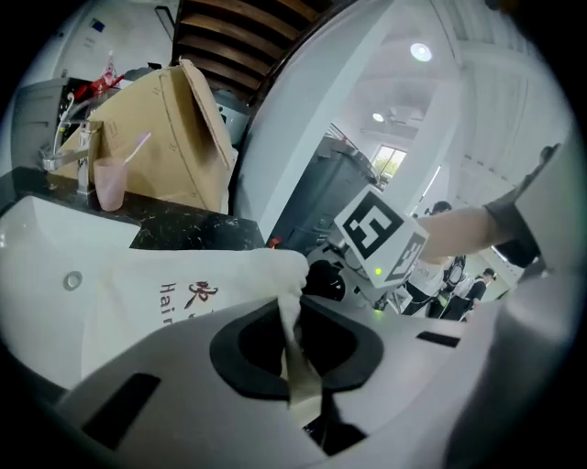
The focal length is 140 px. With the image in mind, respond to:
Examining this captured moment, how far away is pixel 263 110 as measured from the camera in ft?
4.383

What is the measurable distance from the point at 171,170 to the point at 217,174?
0.612 ft

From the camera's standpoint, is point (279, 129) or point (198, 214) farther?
point (279, 129)

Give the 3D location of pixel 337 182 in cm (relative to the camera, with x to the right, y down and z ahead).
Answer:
(28.2, -29.5, 80.4)

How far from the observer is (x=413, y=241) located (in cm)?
9.5

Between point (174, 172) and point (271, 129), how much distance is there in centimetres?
88.2

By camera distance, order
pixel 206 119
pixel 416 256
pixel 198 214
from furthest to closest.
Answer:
pixel 198 214 → pixel 206 119 → pixel 416 256

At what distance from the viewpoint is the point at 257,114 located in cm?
161.0

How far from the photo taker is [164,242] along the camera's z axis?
0.205m

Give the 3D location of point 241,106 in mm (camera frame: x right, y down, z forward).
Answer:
(-415, -1042, 891)

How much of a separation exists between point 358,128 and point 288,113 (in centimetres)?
583.2

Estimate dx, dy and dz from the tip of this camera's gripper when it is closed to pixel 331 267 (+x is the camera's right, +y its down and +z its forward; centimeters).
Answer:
(4.6, -0.4, 6.9)

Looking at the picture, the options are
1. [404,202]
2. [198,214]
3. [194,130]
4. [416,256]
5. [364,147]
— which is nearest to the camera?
[416,256]

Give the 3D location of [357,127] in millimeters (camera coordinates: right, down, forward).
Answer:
(2674, -4174, 4530)

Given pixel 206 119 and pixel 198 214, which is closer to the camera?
pixel 206 119

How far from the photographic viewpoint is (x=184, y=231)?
0.255 metres

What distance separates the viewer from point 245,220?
41.6 cm

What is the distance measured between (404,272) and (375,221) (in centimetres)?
6.8

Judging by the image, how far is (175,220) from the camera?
26.2 cm

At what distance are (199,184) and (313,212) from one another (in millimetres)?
669

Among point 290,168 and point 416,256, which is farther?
point 290,168

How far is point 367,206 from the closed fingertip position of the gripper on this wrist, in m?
0.107

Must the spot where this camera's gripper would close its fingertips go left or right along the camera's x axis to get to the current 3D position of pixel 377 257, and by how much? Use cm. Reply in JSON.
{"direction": "right", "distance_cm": 6.8}

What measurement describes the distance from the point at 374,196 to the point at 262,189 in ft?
2.332

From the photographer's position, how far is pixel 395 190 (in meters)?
0.913

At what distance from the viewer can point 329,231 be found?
3.381 ft
